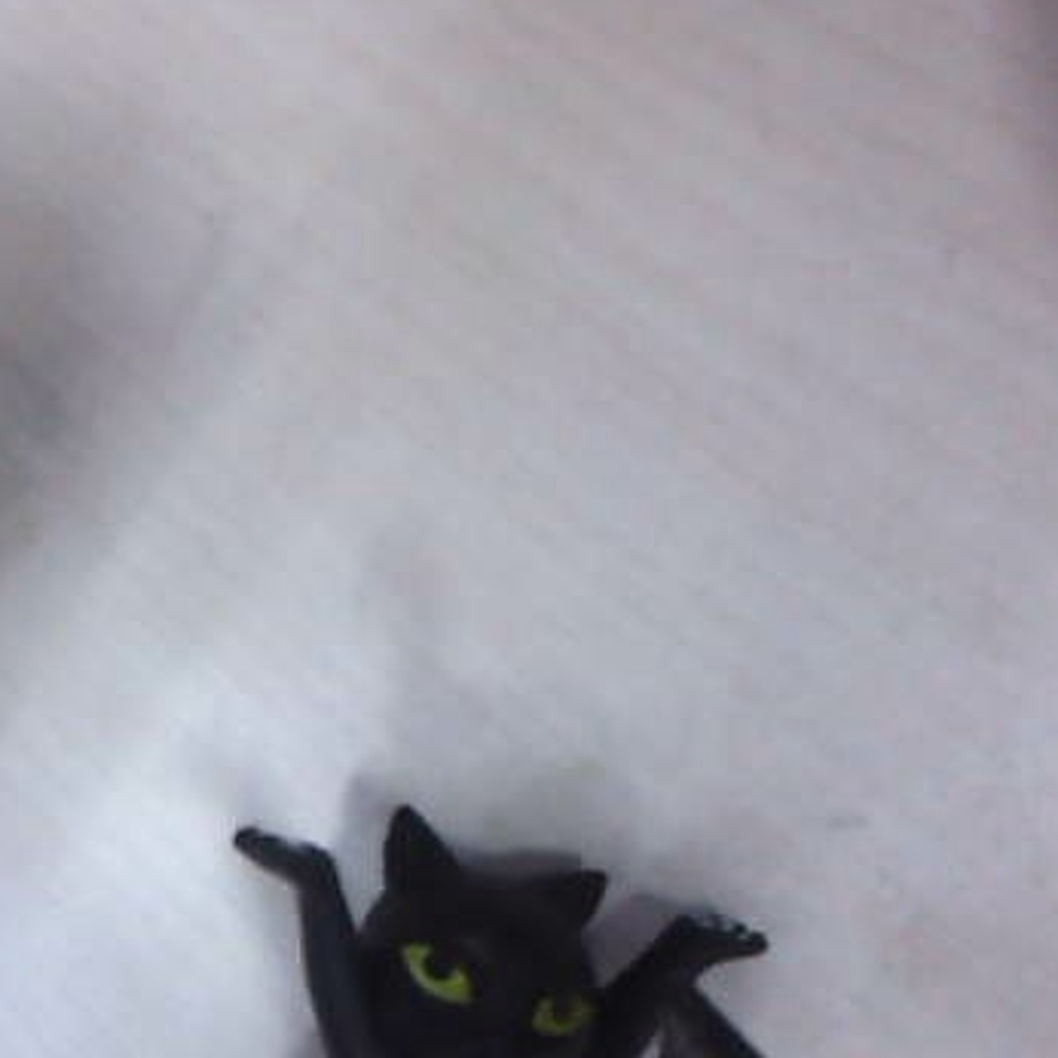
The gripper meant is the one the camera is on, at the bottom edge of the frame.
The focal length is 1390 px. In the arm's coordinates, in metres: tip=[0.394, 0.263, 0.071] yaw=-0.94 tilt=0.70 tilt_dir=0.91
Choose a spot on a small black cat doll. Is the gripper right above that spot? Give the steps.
Small black cat doll: pixel (478, 1047)
Spot straight below the gripper: (280, 948)
Error right in the picture: about 0.018 m
Error up in the picture: about -0.004 m
Picture right, in the arm's axes = (cos(yaw), sin(yaw)) = (cos(-0.94), sin(-0.94)) = (0.590, -0.808)
Picture up, in the arm's axes = (-sin(yaw), cos(yaw)) = (0.808, 0.590)
Move = error right * picture right + error up * picture up = 0.018 * (0.590, -0.808) + (-0.004) * (0.808, 0.590) = (0.007, -0.017) m
Target = tip + move = (0.394, 0.263) + (0.007, -0.017) = (0.401, 0.246) m
Distance to move = sqrt(0.007^2 + (-0.017)^2) = 0.018 m
Lined up (within 0.02 m)? 0.018 < 0.02, so yes
